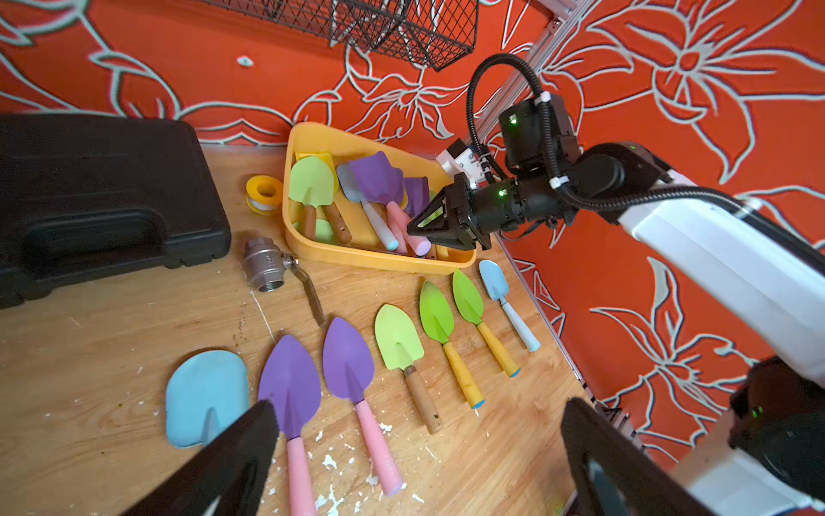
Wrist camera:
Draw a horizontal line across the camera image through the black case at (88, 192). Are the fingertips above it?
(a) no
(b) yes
(a)
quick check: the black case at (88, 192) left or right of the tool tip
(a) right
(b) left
(b)
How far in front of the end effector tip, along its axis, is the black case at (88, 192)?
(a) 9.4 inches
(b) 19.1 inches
(a)
